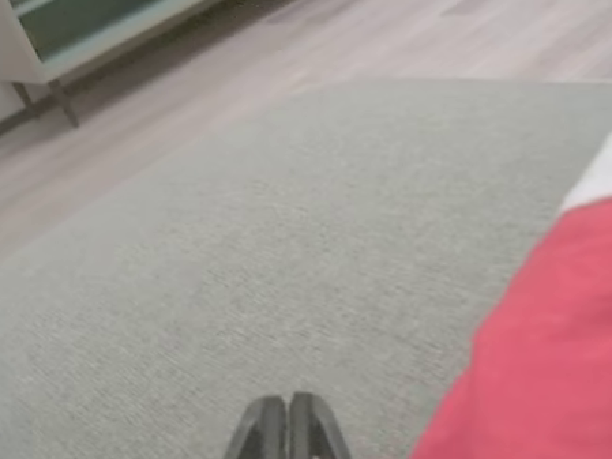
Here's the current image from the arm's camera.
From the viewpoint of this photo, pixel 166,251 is 0.323 meters away.
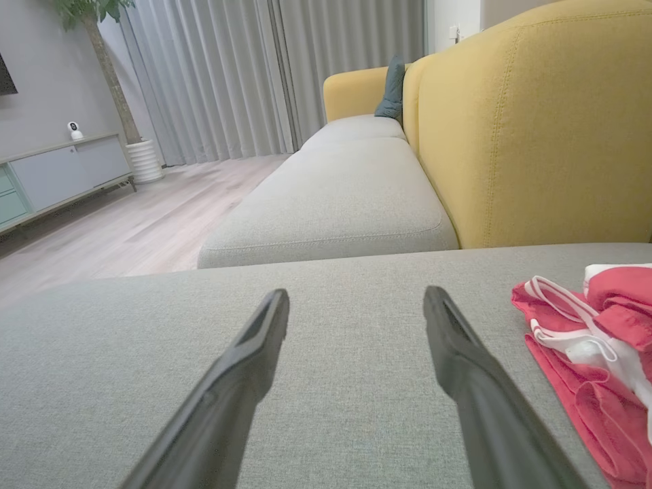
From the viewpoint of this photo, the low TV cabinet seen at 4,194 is 2.048 meters away.
